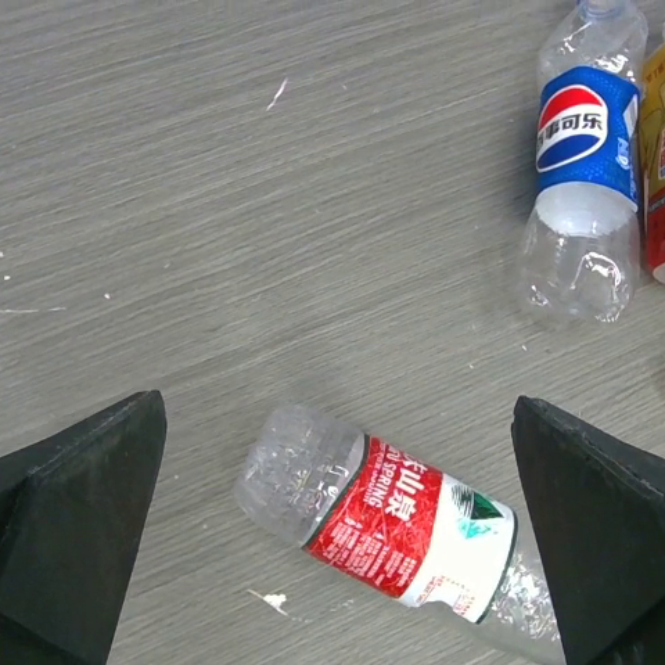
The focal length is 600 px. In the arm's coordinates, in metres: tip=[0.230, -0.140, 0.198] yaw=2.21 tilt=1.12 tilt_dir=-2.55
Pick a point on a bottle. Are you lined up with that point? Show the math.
Bottle: pixel (358, 504)
Spot straight below the gripper: (311, 443)
Error right in the picture ~ 0.021 m
Error up in the picture ~ -0.027 m
Picture right, in the arm's axes = (cos(yaw), sin(yaw)) = (cos(2.21), sin(2.21)) = (-0.597, 0.803)
Picture up, in the arm's axes = (-sin(yaw), cos(yaw)) = (-0.803, -0.597)
Move = error right * picture right + error up * picture up = 0.021 * (-0.597, 0.803) + (-0.027) * (-0.803, -0.597) = (0.009, 0.033) m
Goal = tip + move = (0.230, -0.140) + (0.009, 0.033) = (0.239, -0.107) m
Distance to move = sqrt(0.009**2 + 0.033**2) = 0.034 m
Lined up (within 0.02 m)? 0.034 >= 0.02, so no
